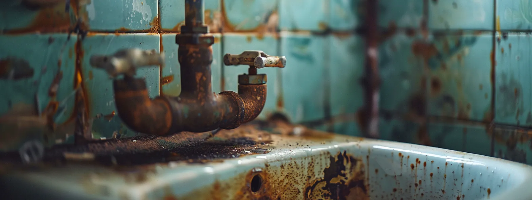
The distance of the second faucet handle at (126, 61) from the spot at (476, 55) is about 62.0 centimetres.
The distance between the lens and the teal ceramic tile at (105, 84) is 81.1 centimetres.
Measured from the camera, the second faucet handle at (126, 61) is 67.1 centimetres away.
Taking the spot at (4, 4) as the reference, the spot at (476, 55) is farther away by 34.9 centimetres.
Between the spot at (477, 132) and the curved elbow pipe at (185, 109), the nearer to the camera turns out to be the curved elbow pipe at (185, 109).
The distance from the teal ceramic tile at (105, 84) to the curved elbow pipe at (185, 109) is 12.9 centimetres.
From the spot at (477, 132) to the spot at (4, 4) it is 73.5 centimetres.
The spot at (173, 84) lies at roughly 88.9 centimetres from the camera.
